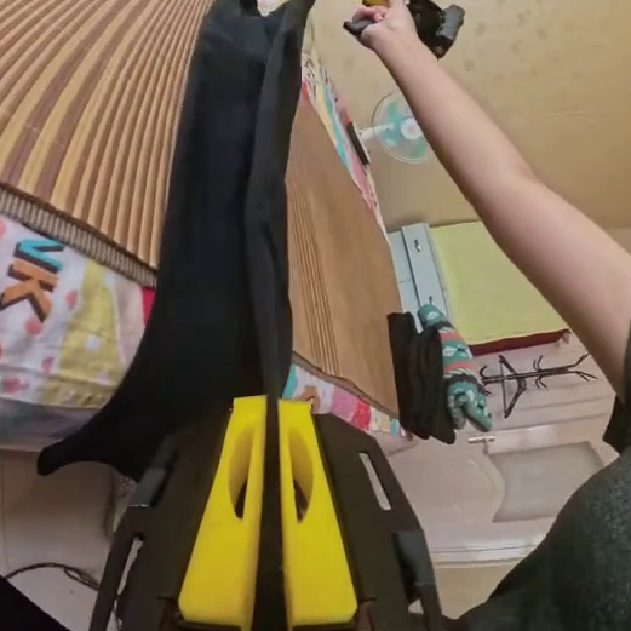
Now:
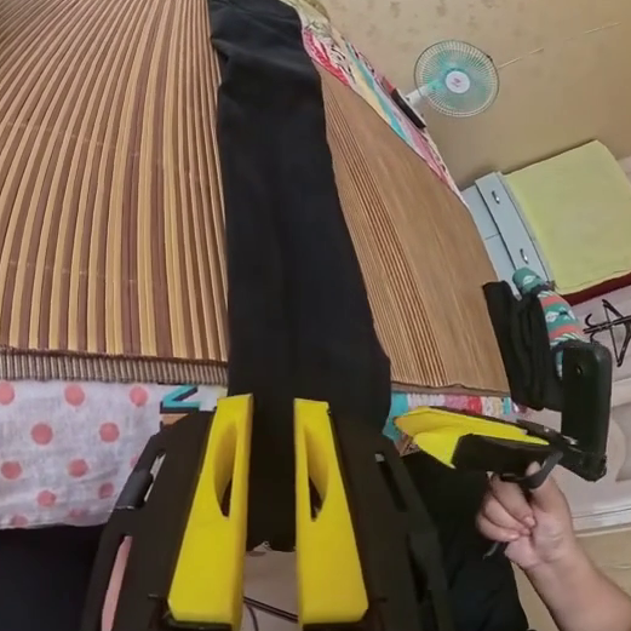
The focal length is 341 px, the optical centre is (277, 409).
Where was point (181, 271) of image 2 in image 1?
[87, 144]
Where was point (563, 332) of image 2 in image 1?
[458, 367]
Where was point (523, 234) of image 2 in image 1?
[436, 283]
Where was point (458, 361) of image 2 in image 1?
[354, 363]
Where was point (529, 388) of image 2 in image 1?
[418, 415]
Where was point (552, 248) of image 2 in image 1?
[460, 301]
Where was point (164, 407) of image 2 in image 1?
[20, 251]
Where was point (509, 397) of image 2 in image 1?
[397, 420]
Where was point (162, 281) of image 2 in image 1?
[66, 143]
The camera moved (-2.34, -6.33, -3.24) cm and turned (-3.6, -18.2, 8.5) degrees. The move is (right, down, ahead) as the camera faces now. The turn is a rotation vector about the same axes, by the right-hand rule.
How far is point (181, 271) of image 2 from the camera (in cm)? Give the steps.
In image 1: (87, 144)
Lens distortion: too large to triangulate
Depth: about 19.7 cm
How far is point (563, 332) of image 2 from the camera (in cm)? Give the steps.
In image 1: (458, 367)
Lens distortion: too large to triangulate
Depth: about 76.7 cm
